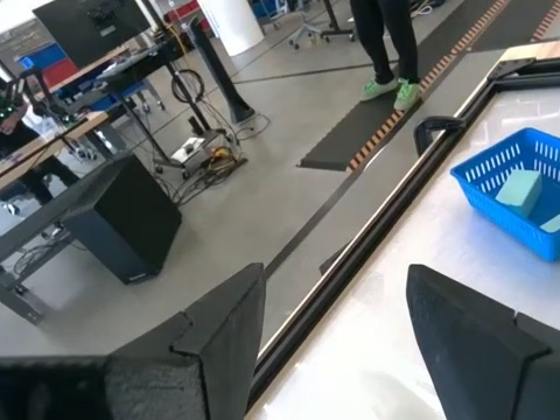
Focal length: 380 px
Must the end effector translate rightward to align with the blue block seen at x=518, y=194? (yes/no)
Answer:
Yes.
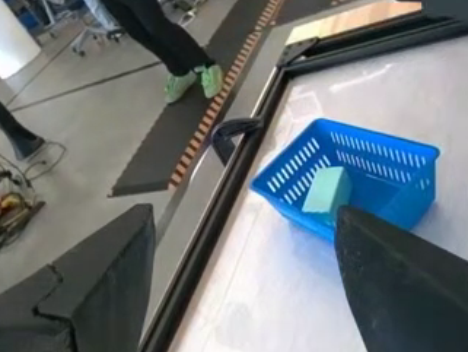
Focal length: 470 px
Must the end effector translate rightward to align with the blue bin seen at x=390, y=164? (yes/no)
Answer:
Yes.
